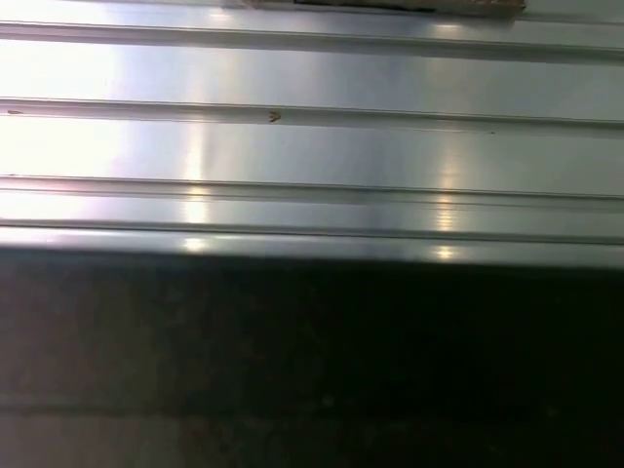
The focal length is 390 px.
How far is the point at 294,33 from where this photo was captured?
20.1cm

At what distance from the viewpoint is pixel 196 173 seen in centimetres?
20.0

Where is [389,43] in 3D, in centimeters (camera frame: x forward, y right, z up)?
(20.3, 4.2, 10.3)

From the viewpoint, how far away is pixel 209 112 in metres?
0.201

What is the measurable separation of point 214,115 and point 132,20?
65 millimetres

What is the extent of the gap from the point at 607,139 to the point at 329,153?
15.0 centimetres

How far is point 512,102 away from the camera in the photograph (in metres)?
0.204

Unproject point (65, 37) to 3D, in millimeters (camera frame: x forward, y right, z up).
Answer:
(198, -126, 104)

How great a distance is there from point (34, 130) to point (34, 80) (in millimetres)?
25

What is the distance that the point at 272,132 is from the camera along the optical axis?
202mm

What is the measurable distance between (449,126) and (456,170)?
2.4cm

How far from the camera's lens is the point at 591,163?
0.205 meters

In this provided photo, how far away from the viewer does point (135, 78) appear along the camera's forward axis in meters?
0.199

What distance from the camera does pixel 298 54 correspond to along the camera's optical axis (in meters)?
0.201

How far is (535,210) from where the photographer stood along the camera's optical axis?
0.663 feet

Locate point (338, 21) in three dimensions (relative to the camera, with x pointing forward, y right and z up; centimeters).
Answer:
(20.2, 1.5, 11.4)

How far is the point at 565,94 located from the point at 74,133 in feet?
0.850

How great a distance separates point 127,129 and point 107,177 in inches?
1.07
